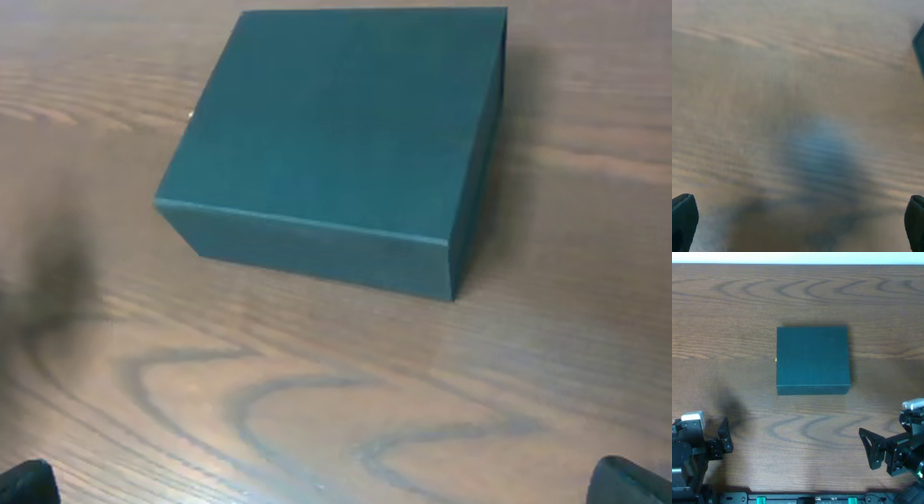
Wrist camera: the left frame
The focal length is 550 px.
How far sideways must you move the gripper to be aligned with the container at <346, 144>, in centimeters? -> 1.8 cm right
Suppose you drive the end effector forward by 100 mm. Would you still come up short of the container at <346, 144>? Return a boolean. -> True
